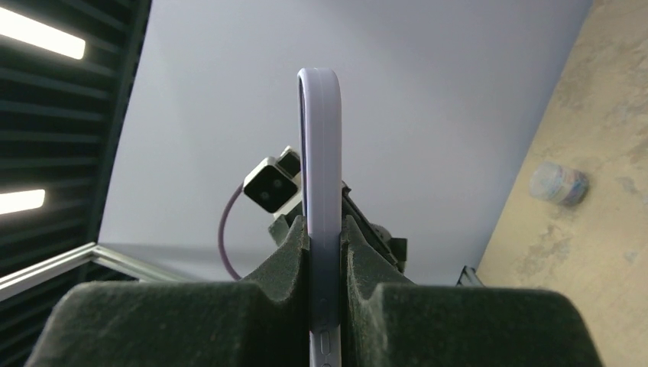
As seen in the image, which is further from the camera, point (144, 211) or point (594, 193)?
point (144, 211)

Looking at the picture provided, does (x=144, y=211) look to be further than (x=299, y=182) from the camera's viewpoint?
Yes

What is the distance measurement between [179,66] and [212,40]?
101mm

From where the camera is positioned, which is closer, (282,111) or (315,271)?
(315,271)

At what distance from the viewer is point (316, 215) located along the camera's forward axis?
114 mm

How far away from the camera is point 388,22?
0.705 meters

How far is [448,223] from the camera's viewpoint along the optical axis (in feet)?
2.485

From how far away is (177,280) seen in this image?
86.0 cm

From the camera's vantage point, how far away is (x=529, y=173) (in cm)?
64.6

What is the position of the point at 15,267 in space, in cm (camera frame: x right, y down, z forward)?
(-201.1, 50.0, 209.8)

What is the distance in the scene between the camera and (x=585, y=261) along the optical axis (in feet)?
1.417

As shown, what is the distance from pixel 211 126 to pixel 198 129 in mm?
35

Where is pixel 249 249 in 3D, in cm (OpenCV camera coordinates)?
(-20.5, 15.4, 84.4)

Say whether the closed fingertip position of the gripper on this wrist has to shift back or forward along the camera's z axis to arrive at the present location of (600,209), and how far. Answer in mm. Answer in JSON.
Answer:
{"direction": "forward", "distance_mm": 287}

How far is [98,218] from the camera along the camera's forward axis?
8.476 ft

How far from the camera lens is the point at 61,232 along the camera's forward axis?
7.648 ft

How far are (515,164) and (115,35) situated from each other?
2633 mm

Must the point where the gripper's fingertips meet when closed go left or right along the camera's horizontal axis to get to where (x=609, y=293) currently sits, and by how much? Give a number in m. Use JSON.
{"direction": "right", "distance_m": 0.326}

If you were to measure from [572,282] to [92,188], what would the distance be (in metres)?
2.919

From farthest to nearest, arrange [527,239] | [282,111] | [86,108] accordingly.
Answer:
[86,108] > [282,111] > [527,239]

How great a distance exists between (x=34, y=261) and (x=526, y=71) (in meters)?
2.928

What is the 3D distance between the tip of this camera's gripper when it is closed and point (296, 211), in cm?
15.7

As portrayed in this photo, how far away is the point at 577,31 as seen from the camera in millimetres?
660

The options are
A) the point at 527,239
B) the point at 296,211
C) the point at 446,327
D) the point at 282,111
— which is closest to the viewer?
the point at 446,327

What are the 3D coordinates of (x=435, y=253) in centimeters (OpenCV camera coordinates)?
(24.5, 15.0, 77.3)

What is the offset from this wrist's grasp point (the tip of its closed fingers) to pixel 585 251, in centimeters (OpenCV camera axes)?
(34.2, 6.9, 28.8)

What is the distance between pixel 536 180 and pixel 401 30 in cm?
41.4
